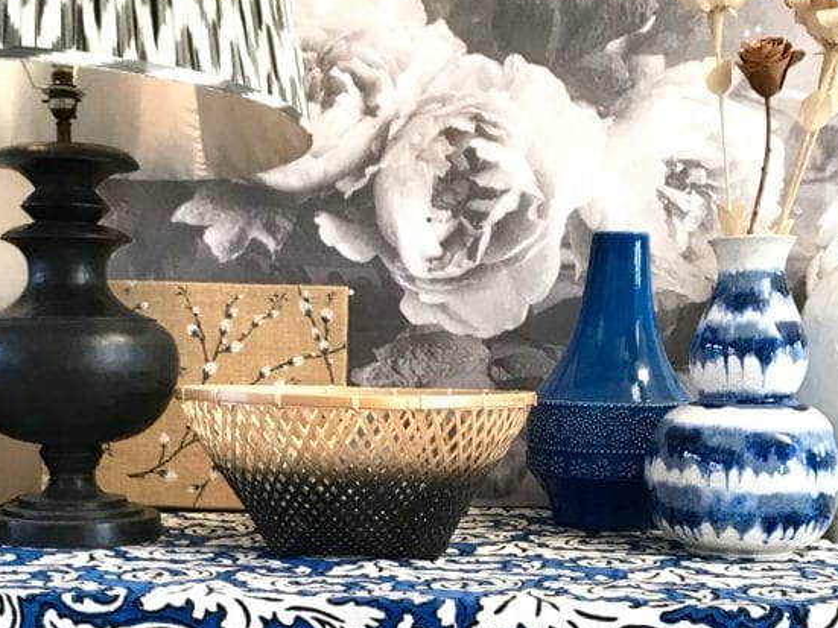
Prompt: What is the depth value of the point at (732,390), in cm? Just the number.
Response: 161.7

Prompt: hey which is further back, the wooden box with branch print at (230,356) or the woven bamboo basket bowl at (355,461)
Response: wooden box with branch print

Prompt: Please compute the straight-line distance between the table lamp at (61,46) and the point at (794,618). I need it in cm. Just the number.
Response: 81.6

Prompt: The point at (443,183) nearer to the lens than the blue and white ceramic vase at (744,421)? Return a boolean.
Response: false

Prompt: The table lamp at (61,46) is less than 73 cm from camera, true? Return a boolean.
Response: false

